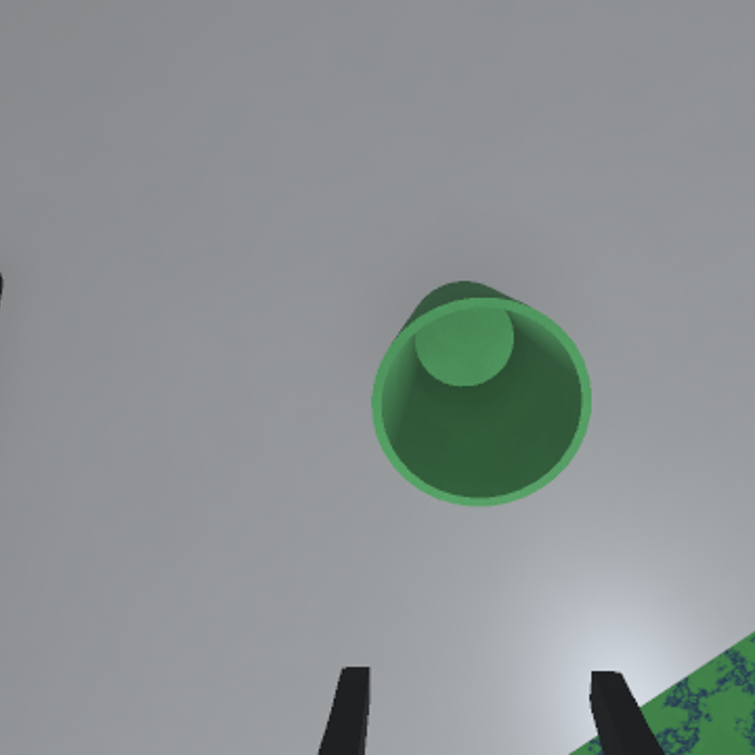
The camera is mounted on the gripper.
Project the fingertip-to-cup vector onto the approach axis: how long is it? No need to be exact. approx. 19 centimeters
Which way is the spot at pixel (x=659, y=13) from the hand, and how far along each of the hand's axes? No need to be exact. right by 8 centimeters, then up by 13 centimeters, then forward by 21 centimeters
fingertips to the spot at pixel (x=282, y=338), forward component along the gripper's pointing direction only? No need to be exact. approx. 21 centimeters
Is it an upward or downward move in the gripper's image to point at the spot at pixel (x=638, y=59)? up
